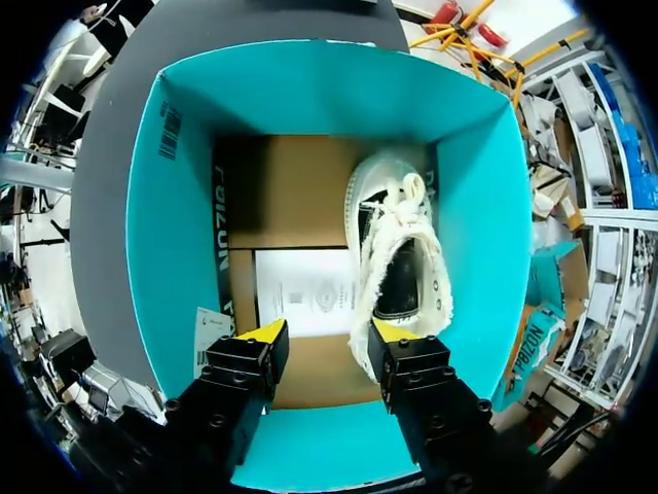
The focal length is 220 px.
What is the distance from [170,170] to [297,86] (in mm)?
118

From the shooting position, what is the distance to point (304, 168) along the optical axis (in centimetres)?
24.3

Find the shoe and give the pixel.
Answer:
[396, 252]

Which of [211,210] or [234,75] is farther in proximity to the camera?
[211,210]

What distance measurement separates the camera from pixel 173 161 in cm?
12.7

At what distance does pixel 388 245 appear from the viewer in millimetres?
171

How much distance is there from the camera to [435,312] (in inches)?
7.02

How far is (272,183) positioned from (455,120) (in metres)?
0.217

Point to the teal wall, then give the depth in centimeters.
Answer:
[165,237], 12.3 centimeters

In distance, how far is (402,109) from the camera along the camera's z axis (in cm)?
17.1

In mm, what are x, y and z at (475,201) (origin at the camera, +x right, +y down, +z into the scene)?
(146, -44, 181)

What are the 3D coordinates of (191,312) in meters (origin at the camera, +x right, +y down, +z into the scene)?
(-0.118, 0.057, 0.151)

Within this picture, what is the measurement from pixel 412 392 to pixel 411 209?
0.505 feet

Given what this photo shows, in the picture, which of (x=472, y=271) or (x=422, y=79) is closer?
(x=422, y=79)

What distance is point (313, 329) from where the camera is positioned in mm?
260

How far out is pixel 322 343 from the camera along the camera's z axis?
10.32 inches

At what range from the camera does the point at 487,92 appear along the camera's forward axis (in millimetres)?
111

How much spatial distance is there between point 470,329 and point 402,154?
0.222m

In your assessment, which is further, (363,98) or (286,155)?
(286,155)
